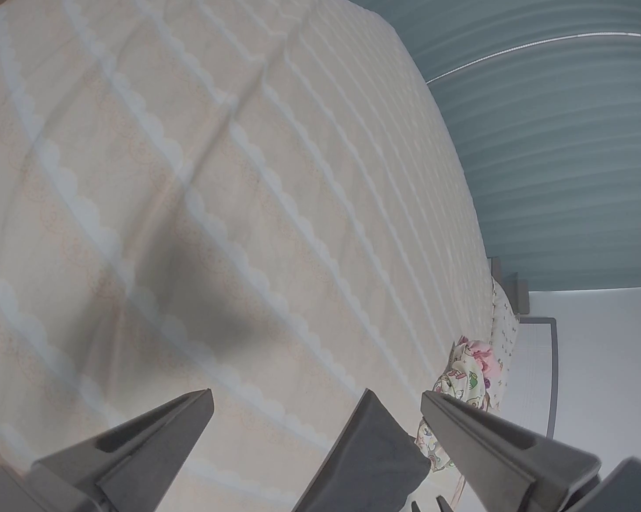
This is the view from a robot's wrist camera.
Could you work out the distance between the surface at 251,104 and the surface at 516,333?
I get 1.900 meters.
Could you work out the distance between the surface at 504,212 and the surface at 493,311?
I get 0.676 meters.
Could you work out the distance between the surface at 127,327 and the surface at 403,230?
I get 0.400 meters.
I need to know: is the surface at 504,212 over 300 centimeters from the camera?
no
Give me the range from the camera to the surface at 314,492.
I'd say 0.172 meters.
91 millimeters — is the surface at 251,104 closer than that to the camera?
no
